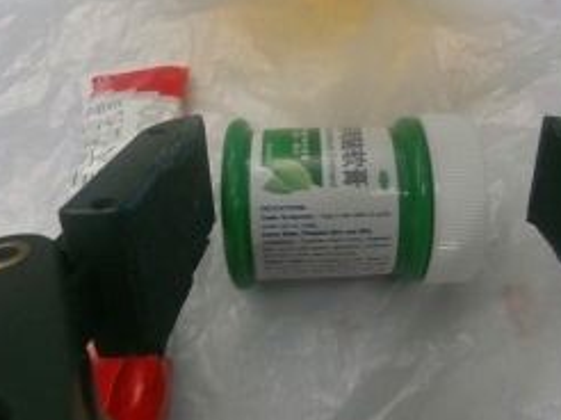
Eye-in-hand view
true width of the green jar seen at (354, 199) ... 3 centimeters
